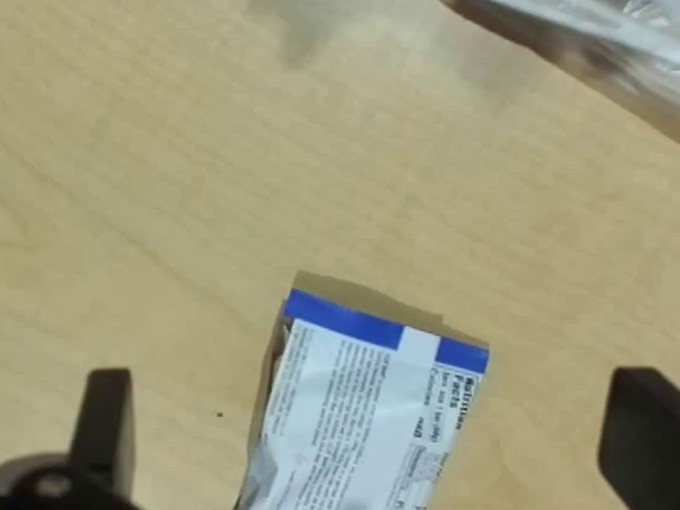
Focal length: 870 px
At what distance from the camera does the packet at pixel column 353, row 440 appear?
30.4 cm.

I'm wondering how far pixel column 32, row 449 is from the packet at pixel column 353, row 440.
11.6 cm.

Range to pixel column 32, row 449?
30.0 cm.

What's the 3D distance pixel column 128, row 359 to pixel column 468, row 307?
12.1 cm.

